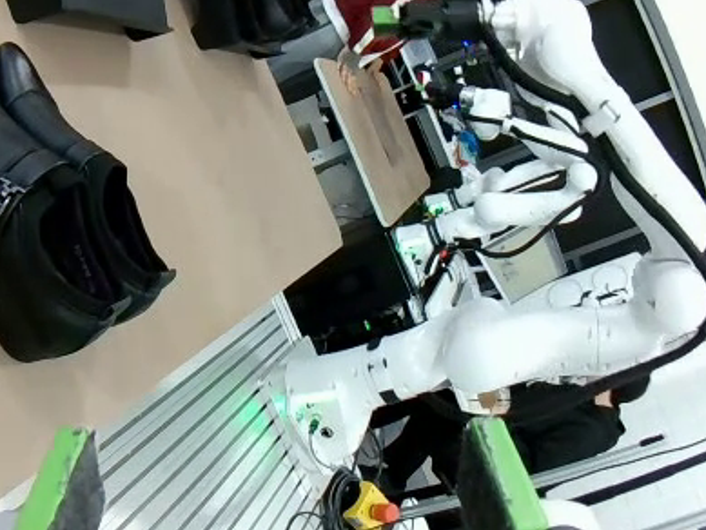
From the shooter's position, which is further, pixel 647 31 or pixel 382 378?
pixel 647 31

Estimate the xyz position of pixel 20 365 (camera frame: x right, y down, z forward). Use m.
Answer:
(-0.252, 0.078, 0.455)

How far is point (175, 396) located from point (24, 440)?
418mm

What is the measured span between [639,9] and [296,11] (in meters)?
4.033

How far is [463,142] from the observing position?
458.8 cm

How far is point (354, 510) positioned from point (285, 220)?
0.533 metres

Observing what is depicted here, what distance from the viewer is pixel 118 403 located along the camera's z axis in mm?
545

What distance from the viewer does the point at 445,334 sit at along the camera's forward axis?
1053mm

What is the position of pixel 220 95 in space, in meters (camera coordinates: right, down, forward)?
(-0.204, -0.265, 0.988)

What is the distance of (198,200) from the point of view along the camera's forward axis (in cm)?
80.9

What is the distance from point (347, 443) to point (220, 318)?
0.461 m

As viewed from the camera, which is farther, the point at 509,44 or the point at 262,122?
the point at 262,122

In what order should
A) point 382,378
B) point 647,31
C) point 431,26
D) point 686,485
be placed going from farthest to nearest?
point 647,31 → point 686,485 → point 382,378 → point 431,26

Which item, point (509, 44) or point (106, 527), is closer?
point (106, 527)

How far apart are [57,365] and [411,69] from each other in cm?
424.6

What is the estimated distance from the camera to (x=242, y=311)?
81.5 centimetres

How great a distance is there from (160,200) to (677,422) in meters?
3.984

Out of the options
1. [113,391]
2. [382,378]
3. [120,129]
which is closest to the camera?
[113,391]

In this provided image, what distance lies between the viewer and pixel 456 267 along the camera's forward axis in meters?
2.808

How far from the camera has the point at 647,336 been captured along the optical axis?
3.080 ft

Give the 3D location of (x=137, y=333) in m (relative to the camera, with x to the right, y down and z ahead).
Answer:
(-0.206, 0.066, 0.606)

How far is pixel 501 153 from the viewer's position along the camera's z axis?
4766 millimetres

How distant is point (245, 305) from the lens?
0.827 m
